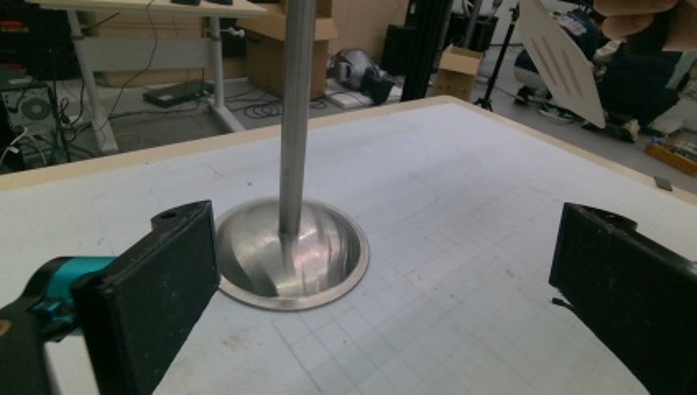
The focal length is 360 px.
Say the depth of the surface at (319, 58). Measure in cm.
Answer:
228.1 cm.
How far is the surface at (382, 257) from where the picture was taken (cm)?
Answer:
33.3 cm.
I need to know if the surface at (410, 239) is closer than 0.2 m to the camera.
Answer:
No.
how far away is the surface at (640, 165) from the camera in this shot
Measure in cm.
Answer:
237.7 cm.
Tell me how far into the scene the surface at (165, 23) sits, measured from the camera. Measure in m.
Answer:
1.965 m.
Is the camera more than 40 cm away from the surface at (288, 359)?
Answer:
No.
